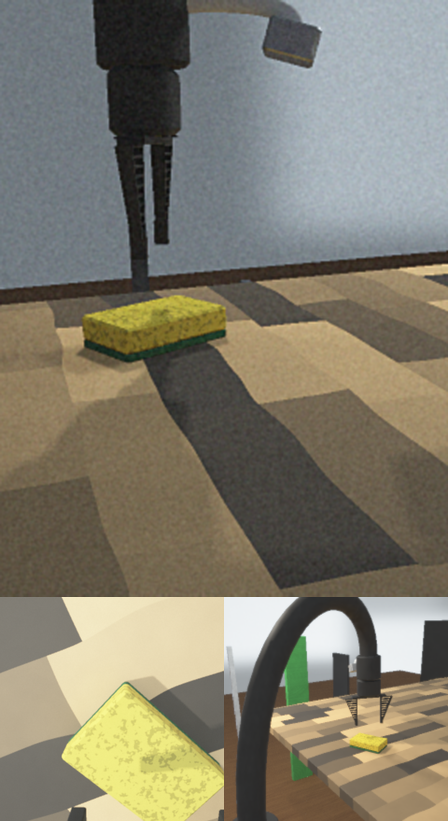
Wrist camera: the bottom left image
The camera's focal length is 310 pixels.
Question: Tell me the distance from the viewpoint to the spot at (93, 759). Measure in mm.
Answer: About 198 millimeters.

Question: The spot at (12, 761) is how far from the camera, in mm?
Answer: About 229 millimeters.

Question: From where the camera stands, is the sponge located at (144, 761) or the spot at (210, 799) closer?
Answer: The sponge located at (144, 761).

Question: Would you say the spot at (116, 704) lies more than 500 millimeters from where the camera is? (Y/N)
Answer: N.

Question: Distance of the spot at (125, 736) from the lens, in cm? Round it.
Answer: About 19 centimeters.

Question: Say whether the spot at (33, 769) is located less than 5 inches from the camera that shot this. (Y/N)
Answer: N.

